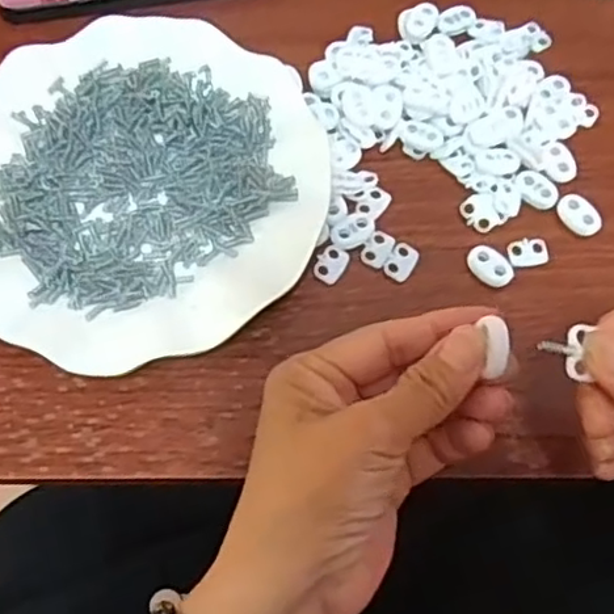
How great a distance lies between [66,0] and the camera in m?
0.418

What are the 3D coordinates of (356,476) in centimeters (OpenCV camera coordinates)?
(1.6, 5.5, 24.7)

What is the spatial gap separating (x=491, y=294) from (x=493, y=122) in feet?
0.307

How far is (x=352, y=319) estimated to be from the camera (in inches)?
14.22

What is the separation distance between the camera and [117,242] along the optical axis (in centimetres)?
36.0

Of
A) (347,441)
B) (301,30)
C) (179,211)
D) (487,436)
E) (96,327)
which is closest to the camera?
(347,441)

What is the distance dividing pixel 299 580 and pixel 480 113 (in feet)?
0.832

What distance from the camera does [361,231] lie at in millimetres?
369

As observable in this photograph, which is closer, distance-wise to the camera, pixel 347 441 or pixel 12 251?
pixel 347 441

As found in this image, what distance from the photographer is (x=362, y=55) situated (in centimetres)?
39.7

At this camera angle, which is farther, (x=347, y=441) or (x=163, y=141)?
(x=163, y=141)

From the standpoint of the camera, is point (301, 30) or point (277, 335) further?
point (301, 30)

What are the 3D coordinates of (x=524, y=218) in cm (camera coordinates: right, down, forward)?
(10.5, -4.3, 37.6)

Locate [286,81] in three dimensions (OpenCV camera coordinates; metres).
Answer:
(-0.010, -0.113, 0.382)

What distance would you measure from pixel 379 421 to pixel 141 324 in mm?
132

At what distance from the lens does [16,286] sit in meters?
0.340

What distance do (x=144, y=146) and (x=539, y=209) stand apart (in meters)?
0.198

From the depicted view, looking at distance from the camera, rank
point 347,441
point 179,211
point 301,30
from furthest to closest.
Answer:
point 301,30, point 179,211, point 347,441

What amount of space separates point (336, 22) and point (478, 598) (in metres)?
0.320

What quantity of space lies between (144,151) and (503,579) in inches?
11.25

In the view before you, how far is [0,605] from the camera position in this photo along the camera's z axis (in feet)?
1.322

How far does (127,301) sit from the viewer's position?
13.55 inches

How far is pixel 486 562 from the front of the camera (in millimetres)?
403
